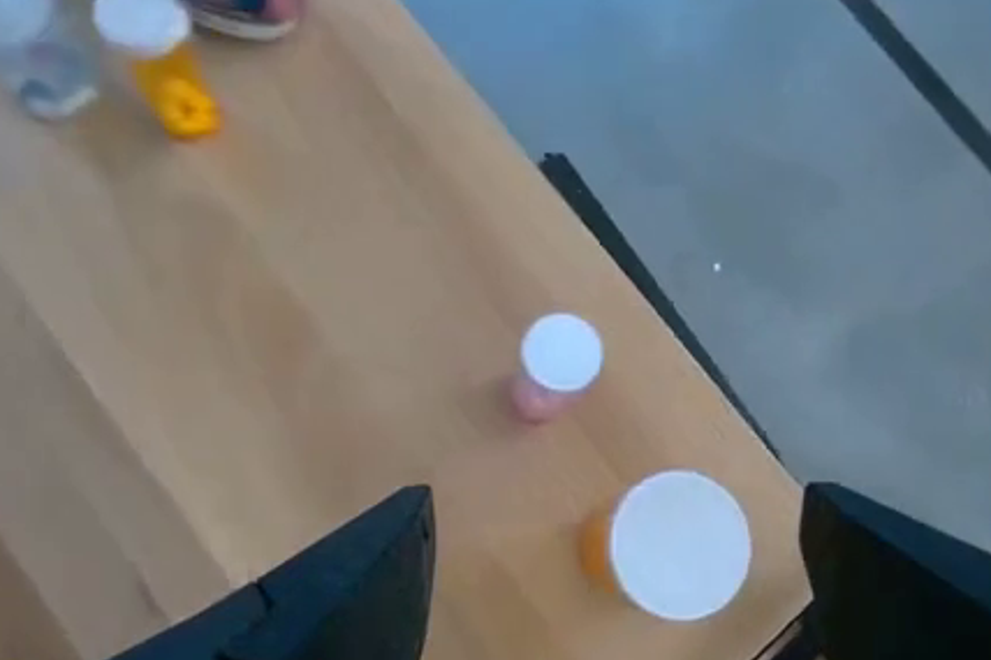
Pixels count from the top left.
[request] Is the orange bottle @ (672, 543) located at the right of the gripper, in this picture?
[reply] yep
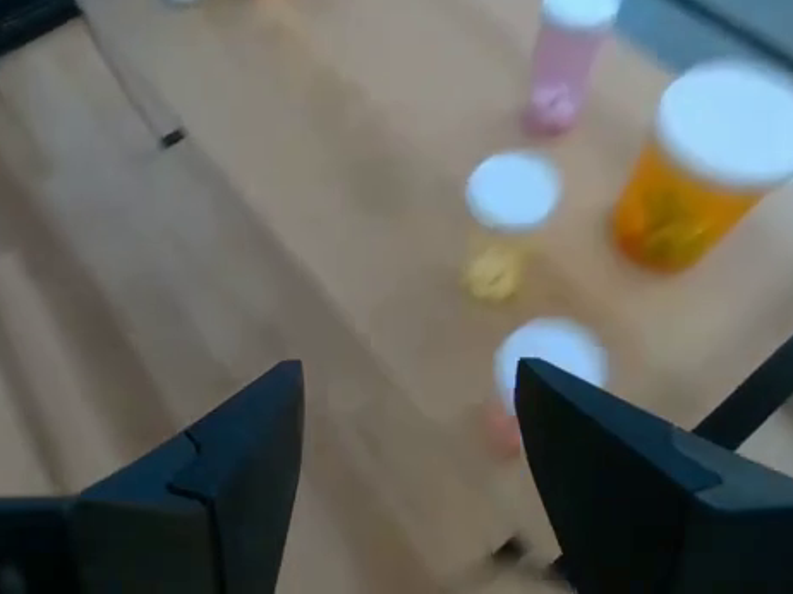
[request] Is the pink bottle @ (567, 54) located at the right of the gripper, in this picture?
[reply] yep
